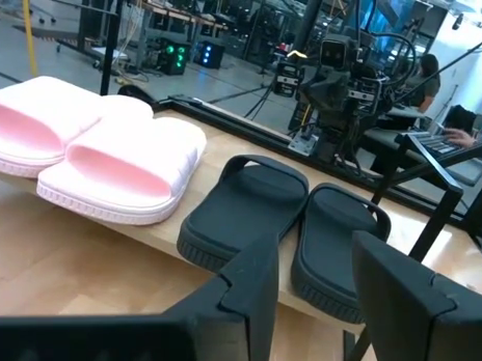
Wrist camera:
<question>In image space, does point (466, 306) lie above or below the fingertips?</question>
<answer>below</answer>
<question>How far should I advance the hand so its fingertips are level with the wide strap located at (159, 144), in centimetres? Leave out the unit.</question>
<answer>22.0</answer>
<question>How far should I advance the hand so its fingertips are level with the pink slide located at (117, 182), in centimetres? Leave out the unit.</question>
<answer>16.5</answer>
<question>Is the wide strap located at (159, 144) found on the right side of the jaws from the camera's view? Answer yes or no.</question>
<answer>no</answer>
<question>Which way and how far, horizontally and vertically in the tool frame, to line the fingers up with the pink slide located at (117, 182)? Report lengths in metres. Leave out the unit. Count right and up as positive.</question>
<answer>[-0.151, -0.033]</answer>
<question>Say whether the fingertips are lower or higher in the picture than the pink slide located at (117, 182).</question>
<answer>lower</answer>
